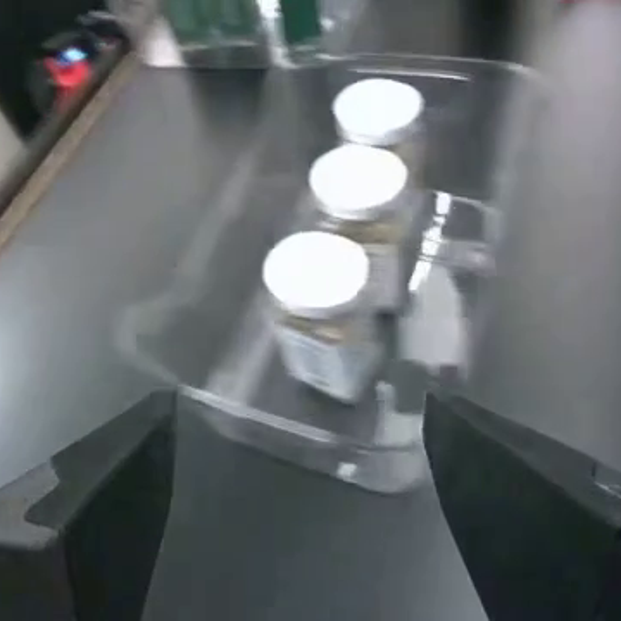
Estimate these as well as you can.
20 millimeters wide hole, the white-lidded jar at (318, 264) pass or not No.
